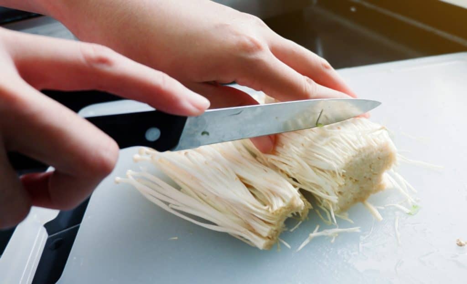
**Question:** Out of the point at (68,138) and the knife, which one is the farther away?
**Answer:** The knife.

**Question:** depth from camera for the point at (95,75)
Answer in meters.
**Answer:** 0.233 m.

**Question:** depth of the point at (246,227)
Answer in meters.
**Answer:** 0.320 m.

